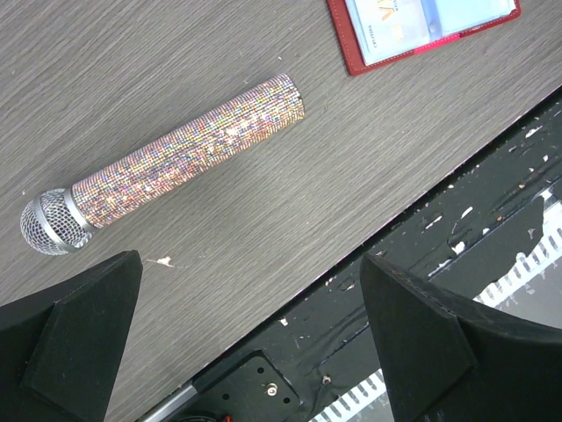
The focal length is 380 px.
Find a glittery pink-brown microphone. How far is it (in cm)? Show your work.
Location: (66, 213)
Edge pixels: (26, 238), (301, 101)
Size in the image = √((301 - 26)² + (238 - 101)²) = 307 px
Actual size ≈ 22.6 cm
Depth = focal length · actual size / size in the image = 380 · 22.6 / 307 = 28.0 cm
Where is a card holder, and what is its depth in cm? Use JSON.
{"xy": [358, 68], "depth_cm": 31.7}
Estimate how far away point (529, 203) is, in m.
0.351
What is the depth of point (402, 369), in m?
0.107
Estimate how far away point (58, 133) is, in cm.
30.6
